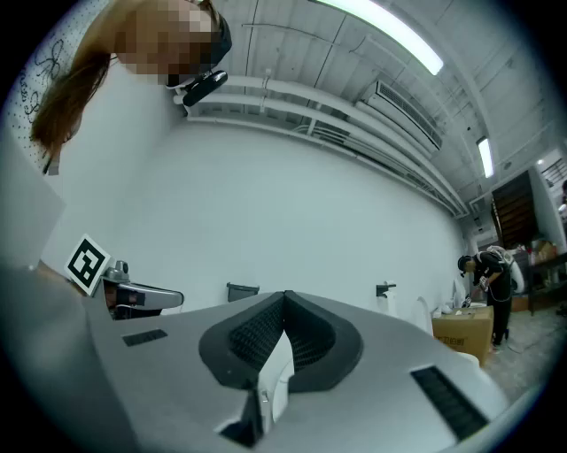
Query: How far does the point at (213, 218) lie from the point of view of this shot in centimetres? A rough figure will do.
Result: 83 centimetres
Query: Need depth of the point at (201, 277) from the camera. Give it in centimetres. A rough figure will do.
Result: 70 centimetres
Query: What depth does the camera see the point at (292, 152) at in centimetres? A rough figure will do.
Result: 121 centimetres
